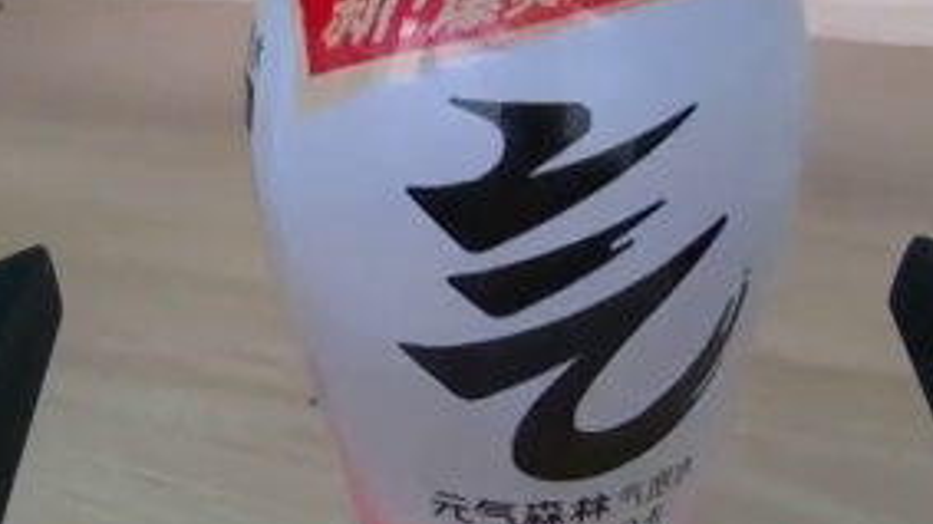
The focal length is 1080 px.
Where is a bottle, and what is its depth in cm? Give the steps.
Pixel: (529, 390)
Endpoints: (285, 276), (766, 276)
Size in the image = 766 - 285 = 481 px
Physical size ≈ 5.3 cm
Depth = focal length * physical size / size in the image = 1080 * 5.3 / 481 = 11.9 cm
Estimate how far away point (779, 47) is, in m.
0.11
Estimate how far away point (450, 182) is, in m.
0.10
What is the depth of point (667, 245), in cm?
10.6
